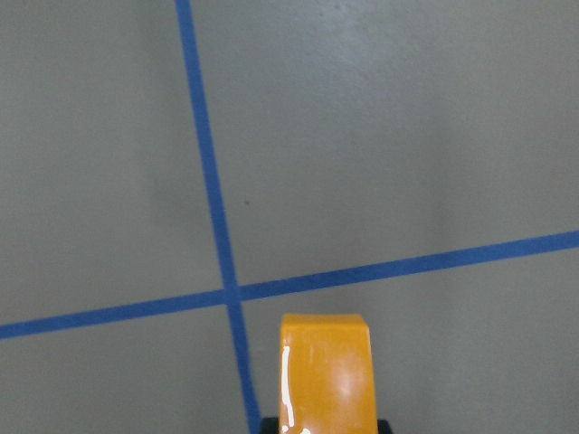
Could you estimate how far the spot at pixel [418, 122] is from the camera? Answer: approximately 26.1 cm
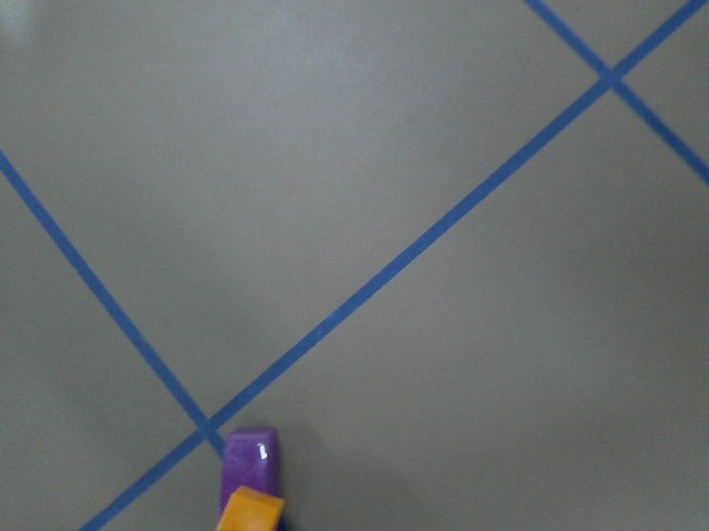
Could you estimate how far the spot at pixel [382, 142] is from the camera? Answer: approximately 38.9 cm
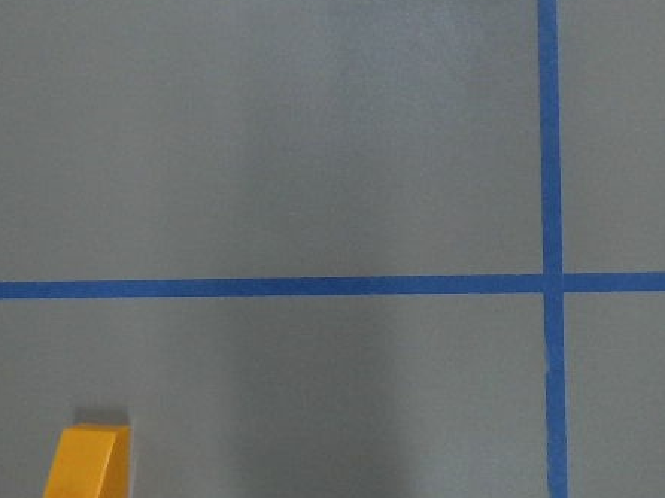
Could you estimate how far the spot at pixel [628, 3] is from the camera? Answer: approximately 36.5 cm
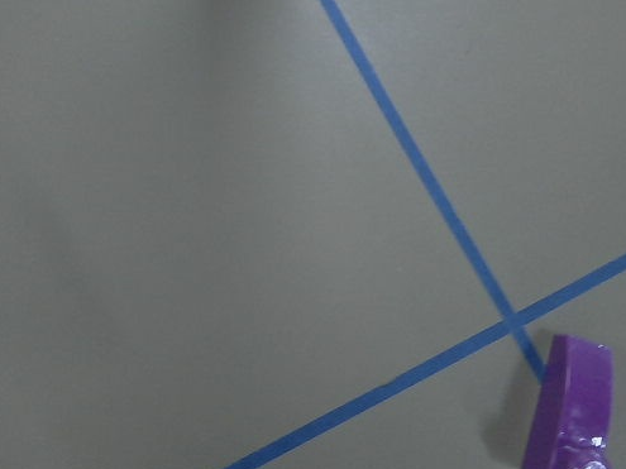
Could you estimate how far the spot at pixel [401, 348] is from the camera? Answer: approximately 39.8 cm
